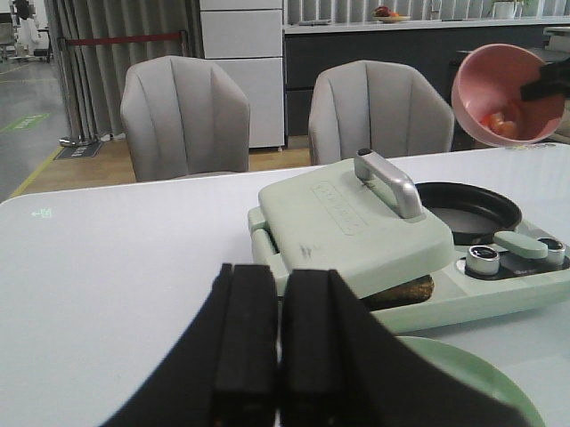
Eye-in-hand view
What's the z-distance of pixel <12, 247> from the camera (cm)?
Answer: 67.7 cm
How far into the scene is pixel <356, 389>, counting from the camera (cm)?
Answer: 7.0 cm
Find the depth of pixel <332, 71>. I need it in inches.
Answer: 57.0 in
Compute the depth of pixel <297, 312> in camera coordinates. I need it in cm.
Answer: 9.5 cm
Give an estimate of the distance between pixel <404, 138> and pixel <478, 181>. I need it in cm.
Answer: 60.4 cm
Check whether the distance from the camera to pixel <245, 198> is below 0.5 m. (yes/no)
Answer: no
